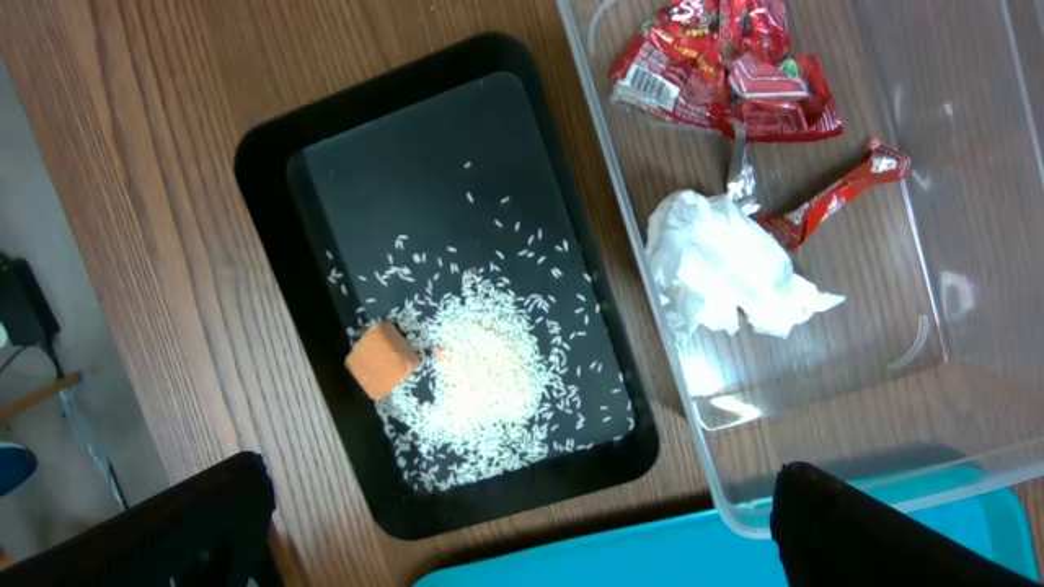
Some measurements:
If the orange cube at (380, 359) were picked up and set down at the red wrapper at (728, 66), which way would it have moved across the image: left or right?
right

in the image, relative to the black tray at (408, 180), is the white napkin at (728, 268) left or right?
right

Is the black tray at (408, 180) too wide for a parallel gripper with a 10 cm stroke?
Yes.

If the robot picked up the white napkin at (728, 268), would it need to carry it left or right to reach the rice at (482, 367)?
left

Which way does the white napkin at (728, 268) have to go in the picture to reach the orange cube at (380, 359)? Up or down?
down

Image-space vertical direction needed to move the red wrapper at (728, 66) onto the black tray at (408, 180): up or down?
down

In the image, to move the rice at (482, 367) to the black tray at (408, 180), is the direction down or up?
up

